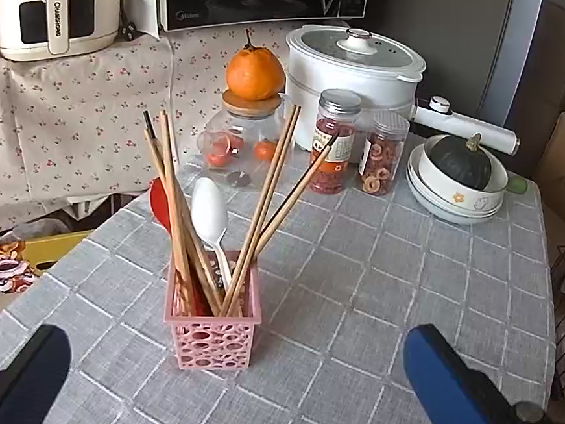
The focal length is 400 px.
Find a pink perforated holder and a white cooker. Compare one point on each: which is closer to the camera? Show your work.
Pink perforated holder: pixel (204, 341), depth ≈ 33.0 cm
White cooker: pixel (366, 63), depth ≈ 53.8 cm
Compare the depths: 33.0 < 53.8
Answer: pink perforated holder
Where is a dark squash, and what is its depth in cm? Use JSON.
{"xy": [456, 157], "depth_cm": 50.1}
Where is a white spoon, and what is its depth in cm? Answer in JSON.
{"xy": [207, 201], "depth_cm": 31.6}
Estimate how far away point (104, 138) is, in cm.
70.2
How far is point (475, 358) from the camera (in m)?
0.377
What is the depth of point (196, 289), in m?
0.350
